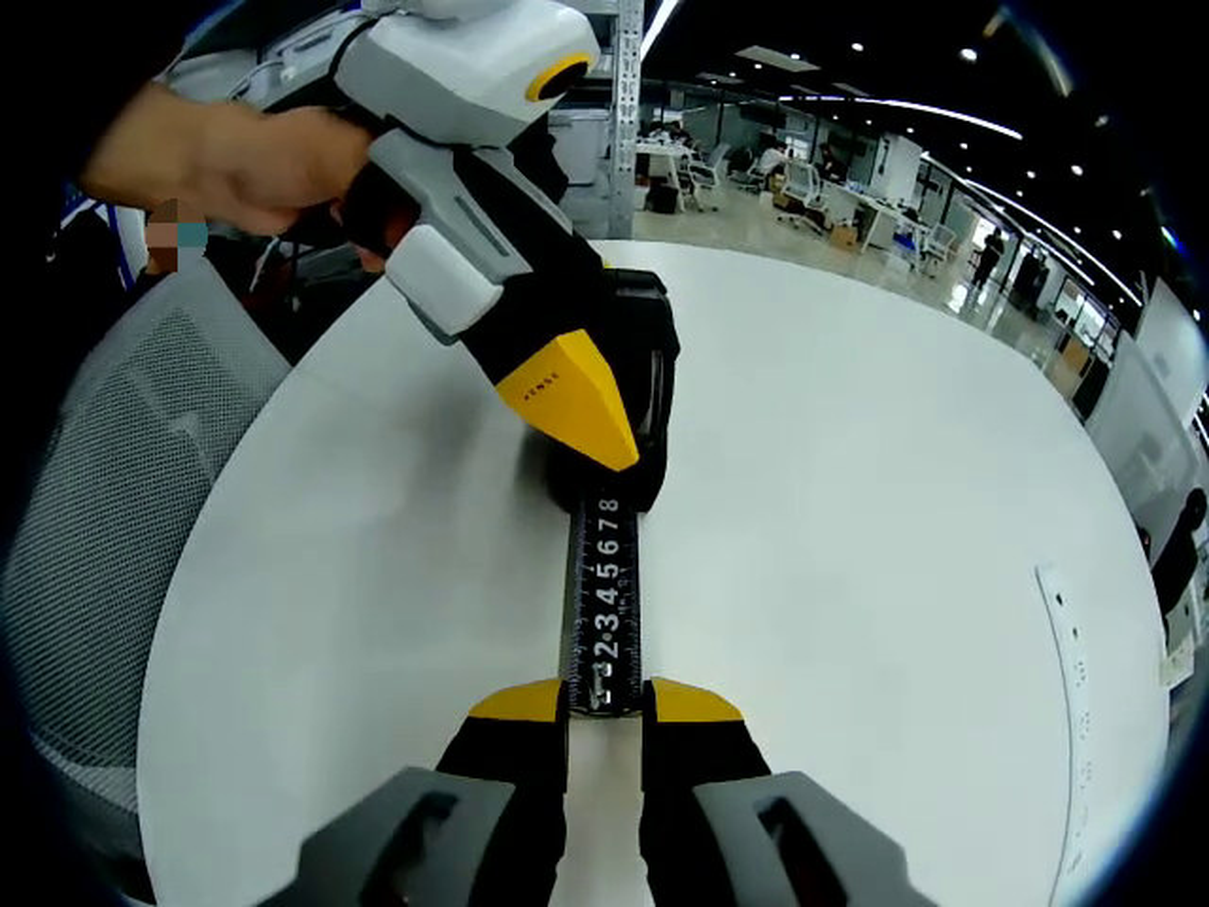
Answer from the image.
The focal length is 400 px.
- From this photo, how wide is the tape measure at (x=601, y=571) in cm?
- 2.3cm
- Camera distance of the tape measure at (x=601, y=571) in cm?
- 13.6cm
